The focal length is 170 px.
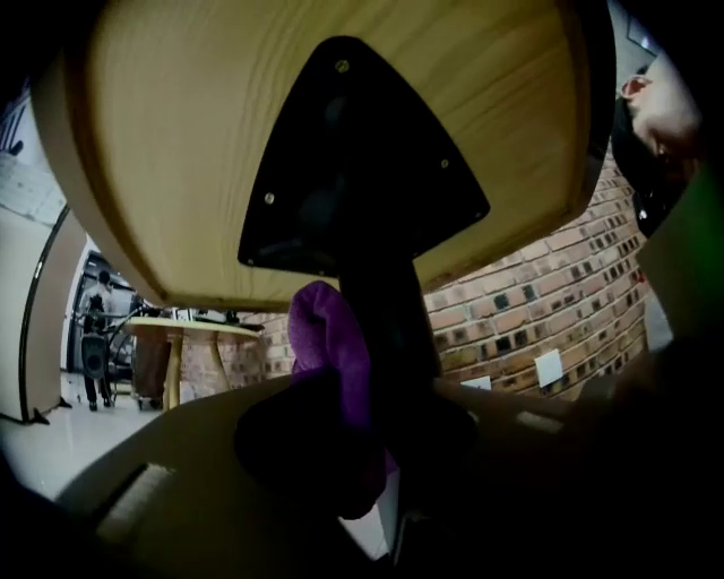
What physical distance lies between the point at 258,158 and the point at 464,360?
0.597 metres

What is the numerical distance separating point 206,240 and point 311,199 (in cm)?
12.7

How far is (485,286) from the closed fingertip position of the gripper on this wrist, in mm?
528

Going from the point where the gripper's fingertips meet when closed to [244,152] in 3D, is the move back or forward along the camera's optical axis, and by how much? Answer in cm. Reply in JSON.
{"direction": "back", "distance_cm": 2.6}

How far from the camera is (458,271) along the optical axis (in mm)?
350

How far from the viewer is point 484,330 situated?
1.412 ft

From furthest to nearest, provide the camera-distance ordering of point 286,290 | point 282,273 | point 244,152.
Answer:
point 286,290 → point 282,273 → point 244,152

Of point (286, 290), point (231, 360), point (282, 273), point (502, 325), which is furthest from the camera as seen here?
point (231, 360)

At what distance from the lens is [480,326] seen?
1.441 ft

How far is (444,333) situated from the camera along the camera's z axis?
47.8 centimetres

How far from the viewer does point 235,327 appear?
49.2 cm

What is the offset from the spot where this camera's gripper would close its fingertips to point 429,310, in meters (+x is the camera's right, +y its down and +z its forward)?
(0.219, 0.022, 0.404)

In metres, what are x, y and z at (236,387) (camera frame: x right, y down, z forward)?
(-0.684, 0.571, 0.762)

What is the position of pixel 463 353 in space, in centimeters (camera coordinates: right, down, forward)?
(31.2, 19.8, 44.0)

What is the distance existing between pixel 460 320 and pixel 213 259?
592 millimetres

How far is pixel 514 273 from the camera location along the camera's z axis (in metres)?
0.429

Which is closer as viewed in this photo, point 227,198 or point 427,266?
point 227,198

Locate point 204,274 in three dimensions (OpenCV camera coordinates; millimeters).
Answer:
(-225, -18, 200)

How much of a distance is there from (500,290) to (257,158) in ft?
2.051

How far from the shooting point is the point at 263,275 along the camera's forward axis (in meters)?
0.241

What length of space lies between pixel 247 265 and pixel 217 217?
8.7 centimetres

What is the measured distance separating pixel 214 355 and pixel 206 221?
0.762 metres

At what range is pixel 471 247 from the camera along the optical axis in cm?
27.3

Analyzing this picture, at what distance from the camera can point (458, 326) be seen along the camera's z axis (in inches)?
18.32

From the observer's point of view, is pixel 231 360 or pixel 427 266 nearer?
pixel 427 266

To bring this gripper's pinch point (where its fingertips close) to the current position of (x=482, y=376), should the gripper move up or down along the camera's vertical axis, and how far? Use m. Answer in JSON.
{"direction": "down", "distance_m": 0.207}

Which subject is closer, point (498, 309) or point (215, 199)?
point (215, 199)
